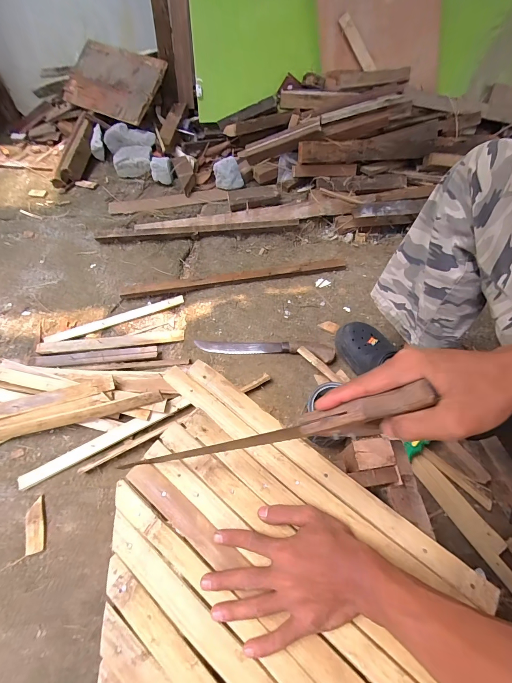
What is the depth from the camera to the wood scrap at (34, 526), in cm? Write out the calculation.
Edges: (38, 496), (37, 553)
Physical span across the view ≈ 11.5 cm
Span in pixels = √((38 - 37)² + (553 - 496)²) = 57 px
Focal length ≈ 310 px
Depth = focal length · physical span / span in pixels = 310 · 11.5 / 57 = 62.5 cm
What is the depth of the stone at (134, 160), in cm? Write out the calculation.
Edges: (112, 162), (150, 162)
Physical span across the view ≈ 14.0 cm
Span in pixels = 150 - 112 = 38 px
Depth = focal length · physical span / span in pixels = 310 · 14.0 / 38 = 114.2 cm
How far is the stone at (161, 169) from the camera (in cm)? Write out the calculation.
Edges: (162, 157), (162, 185)
Physical span across the view ≈ 10.0 cm
Span in pixels = 185 - 157 = 28 px
Depth = focal length · physical span / span in pixels = 310 · 10.0 / 28 = 110.7 cm
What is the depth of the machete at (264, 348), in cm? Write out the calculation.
Edges: (194, 342), (336, 355)
Physical span across the view ≈ 37.0 cm
Span in pixels = √((336 - 194)² + (355 - 342)²) = 143 px
Depth = focal length · physical span / span in pixels = 310 · 37.0 / 143 = 80.2 cm
